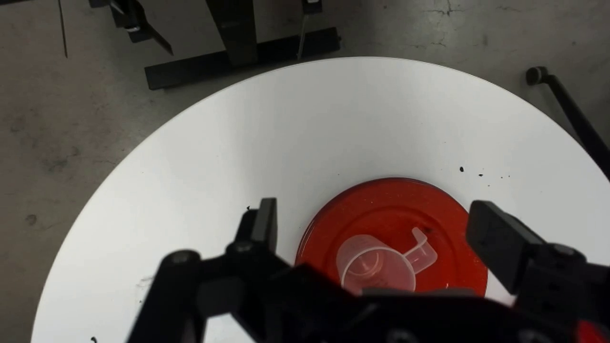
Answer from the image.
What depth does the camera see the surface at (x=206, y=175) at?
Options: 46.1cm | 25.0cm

46.1cm

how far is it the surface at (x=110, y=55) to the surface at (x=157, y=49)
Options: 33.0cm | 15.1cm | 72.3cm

15.1cm

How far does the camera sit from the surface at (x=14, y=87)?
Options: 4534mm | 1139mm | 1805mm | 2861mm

1139mm

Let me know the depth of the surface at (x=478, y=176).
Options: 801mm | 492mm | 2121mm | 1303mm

492mm

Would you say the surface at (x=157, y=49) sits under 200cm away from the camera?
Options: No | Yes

Yes

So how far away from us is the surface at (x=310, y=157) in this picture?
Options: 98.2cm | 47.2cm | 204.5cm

47.2cm

